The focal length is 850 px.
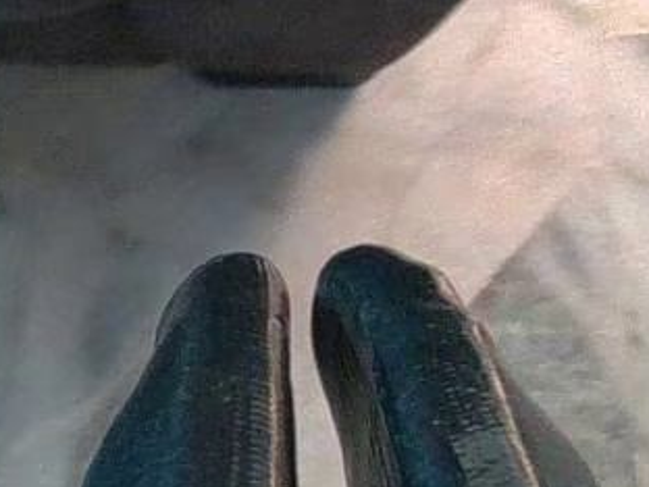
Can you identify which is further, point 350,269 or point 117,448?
point 350,269

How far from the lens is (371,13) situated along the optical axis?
0.482 m

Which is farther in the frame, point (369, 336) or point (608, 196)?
point (608, 196)

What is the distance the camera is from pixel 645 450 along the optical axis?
0.642 meters

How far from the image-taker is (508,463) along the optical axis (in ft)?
0.204

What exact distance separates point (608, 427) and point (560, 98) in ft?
0.829

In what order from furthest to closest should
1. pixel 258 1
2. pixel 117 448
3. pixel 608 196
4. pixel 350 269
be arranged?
pixel 608 196 > pixel 258 1 > pixel 350 269 > pixel 117 448

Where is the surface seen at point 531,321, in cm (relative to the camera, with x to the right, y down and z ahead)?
(15.4, 5.9, 65.6)

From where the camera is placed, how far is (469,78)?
68.6 cm

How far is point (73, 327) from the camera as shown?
0.664 meters

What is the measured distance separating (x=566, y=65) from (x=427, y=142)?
0.128m

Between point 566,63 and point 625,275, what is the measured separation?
17.3 centimetres

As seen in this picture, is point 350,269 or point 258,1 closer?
point 350,269

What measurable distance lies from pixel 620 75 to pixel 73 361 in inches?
19.10

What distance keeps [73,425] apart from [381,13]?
0.384m

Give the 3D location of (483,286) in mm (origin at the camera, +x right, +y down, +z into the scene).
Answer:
(120, 32, 659)

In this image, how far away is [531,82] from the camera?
2.255 feet

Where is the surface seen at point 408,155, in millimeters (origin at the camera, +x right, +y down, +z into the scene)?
(65, -69, 675)

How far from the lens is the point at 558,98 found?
0.686m

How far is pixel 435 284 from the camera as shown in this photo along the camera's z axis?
8.4cm

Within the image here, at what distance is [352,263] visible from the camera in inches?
3.57

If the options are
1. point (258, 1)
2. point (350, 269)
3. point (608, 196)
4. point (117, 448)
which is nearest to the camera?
point (117, 448)

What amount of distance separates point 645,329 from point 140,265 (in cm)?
38.9
